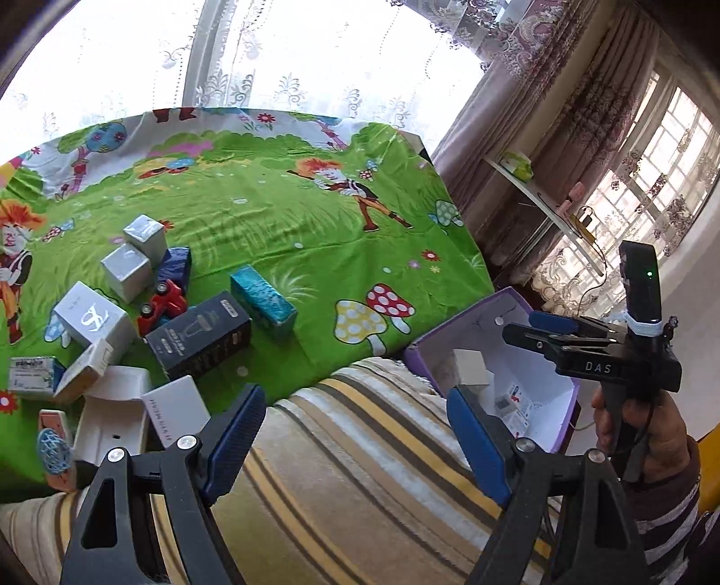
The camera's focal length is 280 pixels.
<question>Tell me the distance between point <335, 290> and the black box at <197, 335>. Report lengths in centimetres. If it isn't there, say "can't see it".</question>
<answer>About 16.8 cm.</answer>
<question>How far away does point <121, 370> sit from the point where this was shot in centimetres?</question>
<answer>About 15.6 cm.</answer>
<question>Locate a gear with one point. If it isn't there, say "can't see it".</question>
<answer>can't see it</answer>
